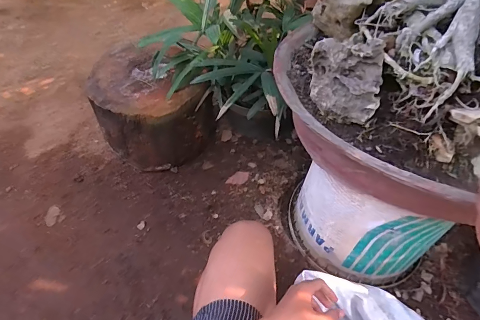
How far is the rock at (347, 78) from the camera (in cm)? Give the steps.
Edges: (358, 32), (358, 124)
Real size ≈ 11.8 cm
Apparent size = 124 − 32 = 92 px
Focal length ≈ 340 px
Distance = focal length × real size ÷ apparent size = 340 × 11.8 ÷ 92 = 43.6 cm
